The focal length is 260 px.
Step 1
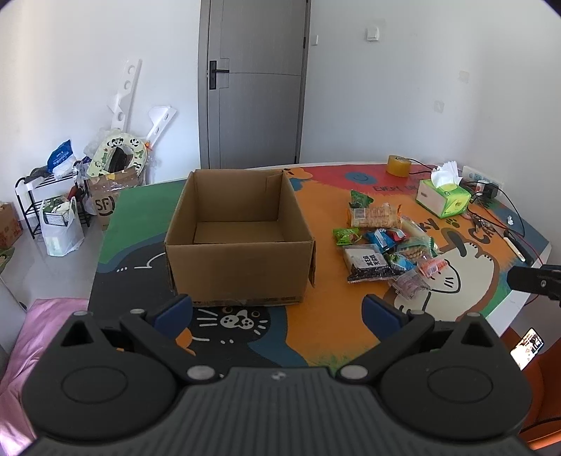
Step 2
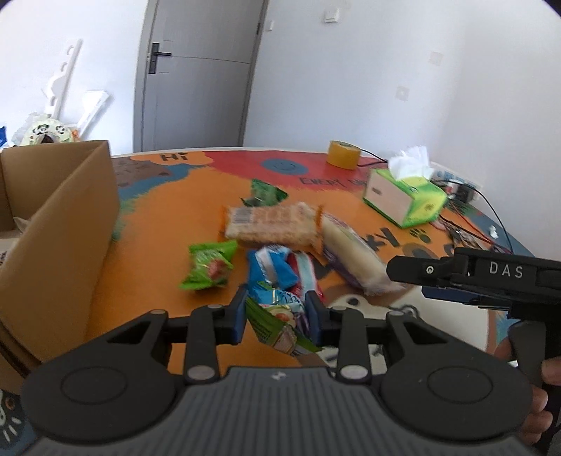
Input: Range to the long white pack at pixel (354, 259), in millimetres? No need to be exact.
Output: 236 millimeters.
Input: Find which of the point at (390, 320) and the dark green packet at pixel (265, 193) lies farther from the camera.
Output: The dark green packet at pixel (265, 193), I'd say.
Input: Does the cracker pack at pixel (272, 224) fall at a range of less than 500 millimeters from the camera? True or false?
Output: true
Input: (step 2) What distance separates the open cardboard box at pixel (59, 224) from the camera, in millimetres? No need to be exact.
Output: 108 millimeters, roughly.
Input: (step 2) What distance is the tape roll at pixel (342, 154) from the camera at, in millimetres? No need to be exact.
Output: The tape roll at pixel (342, 154) sits about 568 millimeters away.
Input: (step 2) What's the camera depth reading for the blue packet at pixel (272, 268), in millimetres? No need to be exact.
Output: I'd estimate 208 millimeters.
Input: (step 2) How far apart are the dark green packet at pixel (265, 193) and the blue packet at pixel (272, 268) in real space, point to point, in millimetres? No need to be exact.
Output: ~128 millimeters
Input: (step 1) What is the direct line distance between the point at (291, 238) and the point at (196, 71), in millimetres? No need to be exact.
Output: Roughly 1794 millimeters in a straight line.
